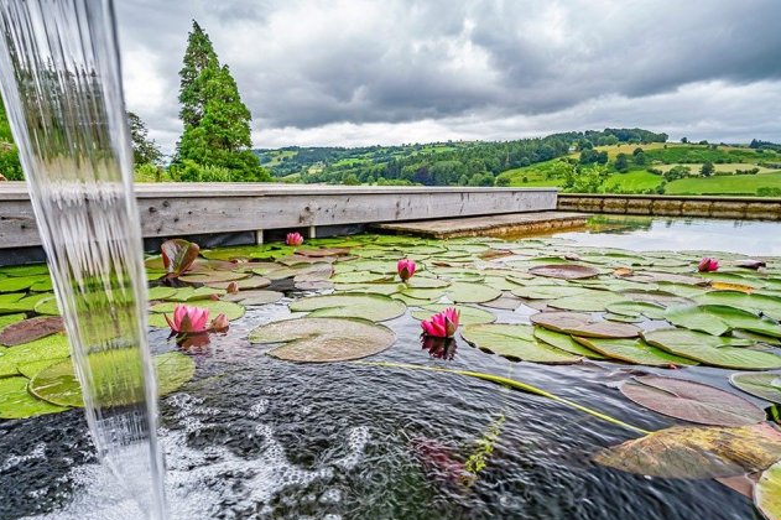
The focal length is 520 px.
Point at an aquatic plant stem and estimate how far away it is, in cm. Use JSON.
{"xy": [513, 386], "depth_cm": 79.9}
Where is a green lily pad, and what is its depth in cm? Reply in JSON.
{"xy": [698, 452], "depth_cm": 62.1}
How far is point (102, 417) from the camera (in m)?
0.718
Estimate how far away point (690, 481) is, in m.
0.582
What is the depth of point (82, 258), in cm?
77.0
